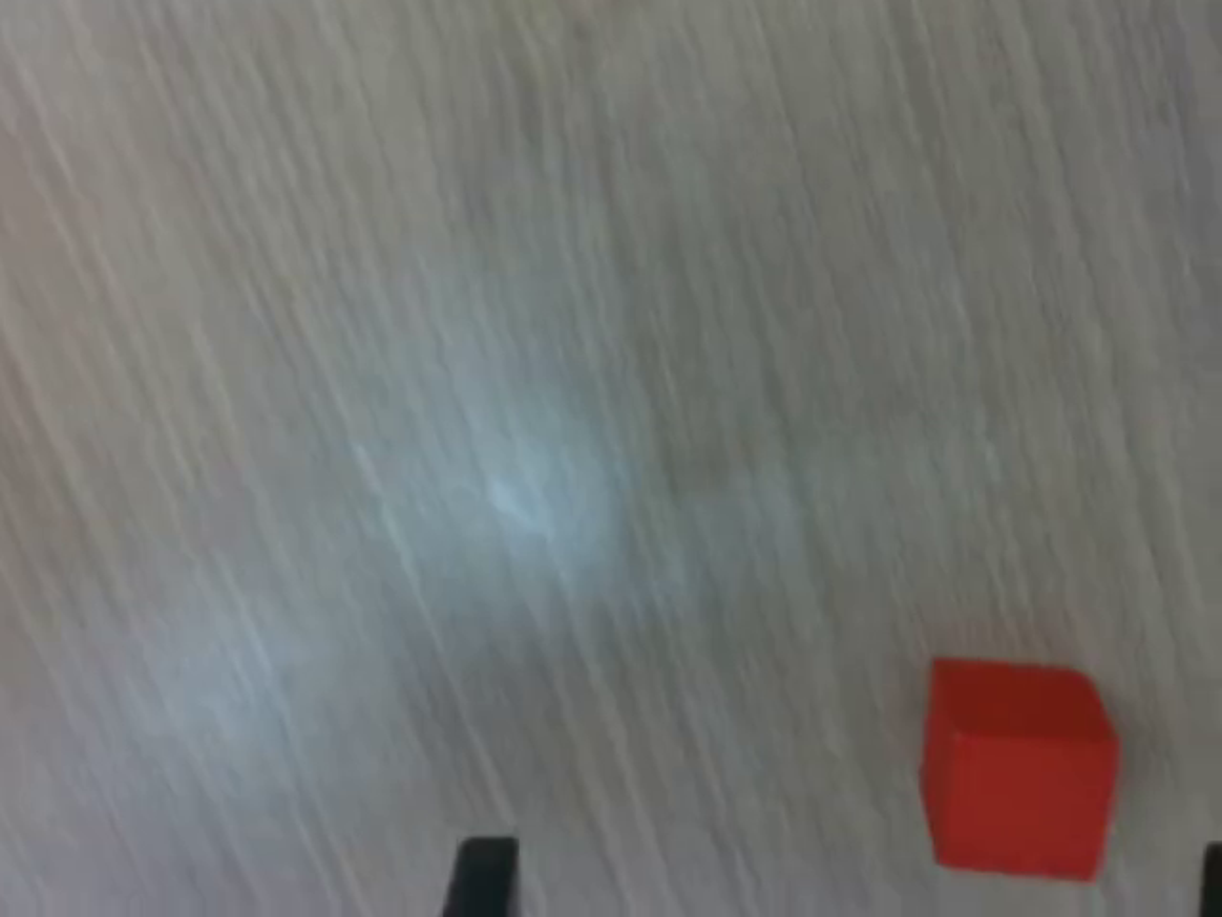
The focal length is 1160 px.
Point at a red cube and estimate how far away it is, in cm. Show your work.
Pixel: (1020, 765)
Edges: (1010, 871), (1030, 665)
Size in pixels = √((1030 - 1010)² + (871 - 665)²) = 207 px
Actual size ≈ 3.4 cm
Depth = focal length × actual size / size in pixels = 1160 × 3.4 / 207 = 19.1 cm
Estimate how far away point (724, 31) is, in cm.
18.0
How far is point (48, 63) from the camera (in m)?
0.196
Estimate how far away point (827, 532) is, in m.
0.202
